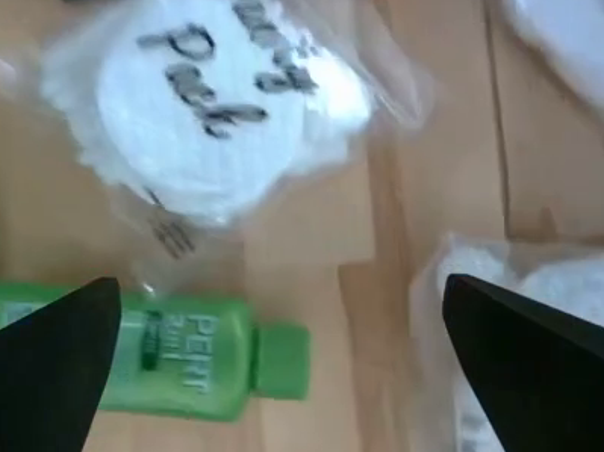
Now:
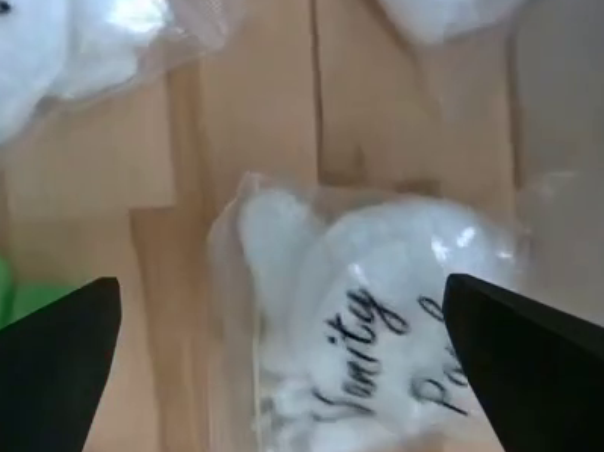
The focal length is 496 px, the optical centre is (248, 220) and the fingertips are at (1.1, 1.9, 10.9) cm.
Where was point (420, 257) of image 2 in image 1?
out of view
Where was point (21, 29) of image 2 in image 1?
[273, 129]
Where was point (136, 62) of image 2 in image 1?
[347, 144]
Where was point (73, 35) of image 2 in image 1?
[306, 129]
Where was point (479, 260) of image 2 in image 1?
out of view
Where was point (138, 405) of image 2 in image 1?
[344, 436]
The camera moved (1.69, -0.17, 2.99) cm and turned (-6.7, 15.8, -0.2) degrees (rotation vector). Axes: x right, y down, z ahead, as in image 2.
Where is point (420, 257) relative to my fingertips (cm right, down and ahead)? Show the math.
In image 1: out of view, so can't triangulate
Estimated depth ≈ 14.6 cm
Right of the camera = (x - centre x) · depth / focal length = (420 - 248) · 14.6 / 496 = 5.1 cm
Down from the camera = (y - centre y) · depth / focal length = (257 - 220) · 14.6 / 496 = 1.1 cm
From the fingertips = (right, down, depth) - fingertips = (5.1, 1.1, 14.6) - (1.1, 1.9, 10.9) = (4.0, -0.8, 3.7) cm
Between the fingers? no
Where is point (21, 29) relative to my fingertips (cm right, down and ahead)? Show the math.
In image 1: (273, 129)
Lens distortion: small
With the camera's turn undone = (273, 129) rotated by (6.7, -15.8, 0.2) degrees = (133, 64)
Disparity in x = 133 - 21 = 112 px
Pixels from centre = 133 - 248 = -115 px
Depth = (focal length · move right - pixels from centre · move ahead) / disparity = (496 · 1.69 - (-115) · 2.99) / 112 = (838.24 - (-343.85)) / 112 = 1182.09 / 112 = 10.6 cm
Right of the camera = (x - centre x) · depth / focal length = (21 - 248) · 10.6 / 496 = -4.9 cm
Down from the camera = (y - centre y) · depth / focal length = (29 - 220) · 10.6 / 496 = -4.1 cm
From the fingertips = (right, down, depth) - fingertips = (-4.9, -4.1, 10.6) - (1.1, 1.9, 10.9) = (-6.0, -6.0, -0.3) cm
Between the fingers? no
